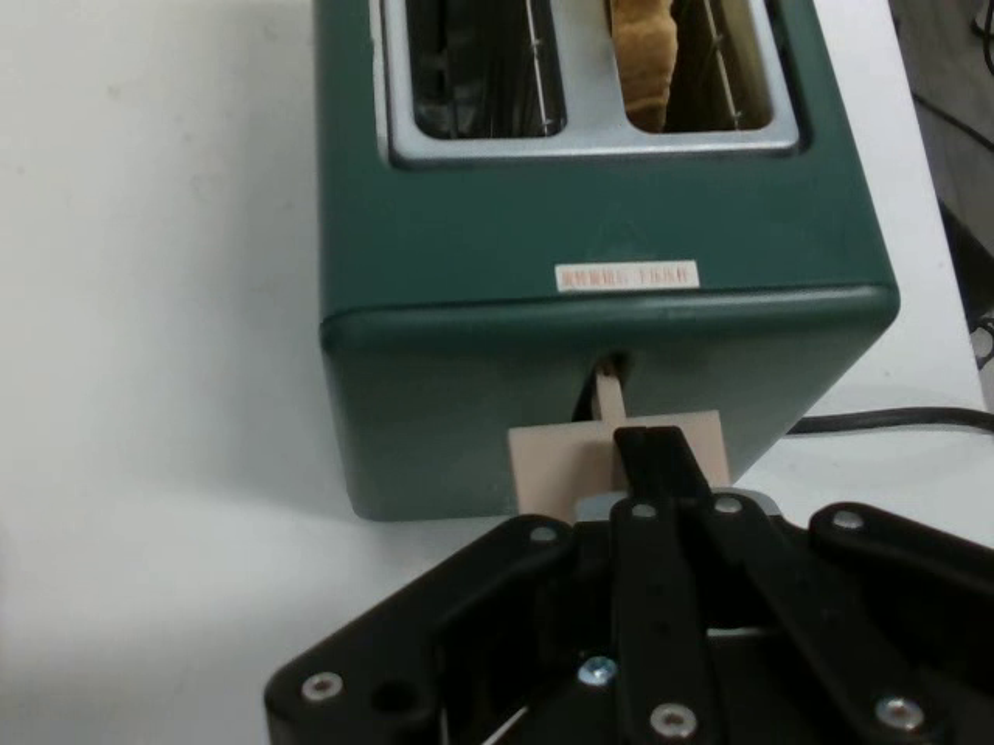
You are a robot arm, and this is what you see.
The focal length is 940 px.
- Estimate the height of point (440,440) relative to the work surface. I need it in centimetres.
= 9.4
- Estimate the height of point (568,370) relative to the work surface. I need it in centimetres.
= 13.8
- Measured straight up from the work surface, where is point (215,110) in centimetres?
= 0.0
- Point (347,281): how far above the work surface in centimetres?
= 15.6
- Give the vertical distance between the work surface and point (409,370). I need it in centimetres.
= 14.2
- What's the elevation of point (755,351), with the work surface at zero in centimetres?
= 14.1
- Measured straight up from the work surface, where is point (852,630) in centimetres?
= 22.0
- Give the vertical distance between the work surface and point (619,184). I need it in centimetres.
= 15.8
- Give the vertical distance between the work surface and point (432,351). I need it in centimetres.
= 14.9
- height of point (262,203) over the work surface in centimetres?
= 0.0
